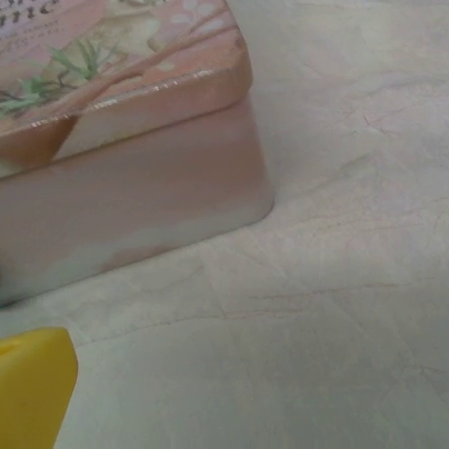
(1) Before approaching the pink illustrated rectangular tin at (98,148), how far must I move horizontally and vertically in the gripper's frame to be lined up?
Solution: To center the pink illustrated rectangular tin at (98,148) on the tool axis, the gripper moves 6.2 centimeters to the left and 2.1 centimeters up.
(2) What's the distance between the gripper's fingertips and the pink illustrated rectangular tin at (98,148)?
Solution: The fingertips are 9.1 centimeters from the pink illustrated rectangular tin at (98,148).
